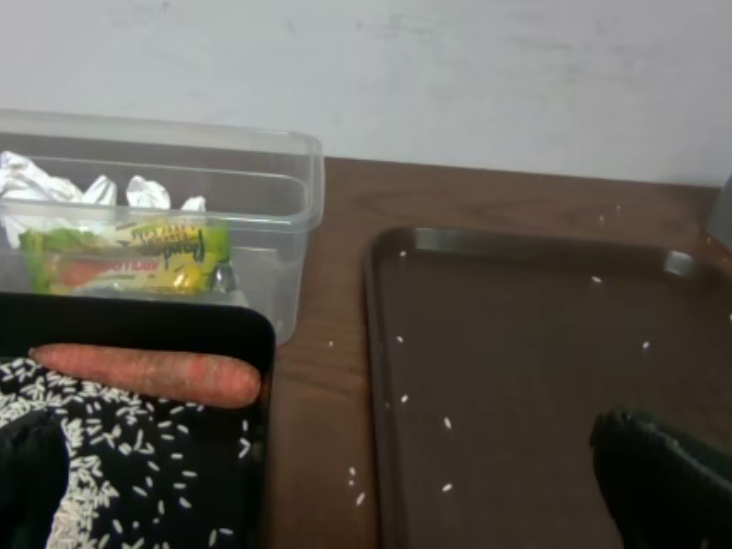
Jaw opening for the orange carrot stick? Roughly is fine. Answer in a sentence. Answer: The real-world width of the orange carrot stick is close to 2 cm.
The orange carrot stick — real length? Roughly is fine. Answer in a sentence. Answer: The longest side of the orange carrot stick is approximately 13 cm.
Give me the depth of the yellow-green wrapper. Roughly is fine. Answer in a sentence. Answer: From the viewpoint of this photo, the yellow-green wrapper is 32 cm away.
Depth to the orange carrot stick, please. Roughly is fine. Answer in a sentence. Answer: Seen from the camera, the orange carrot stick lies at a depth of 30 cm.
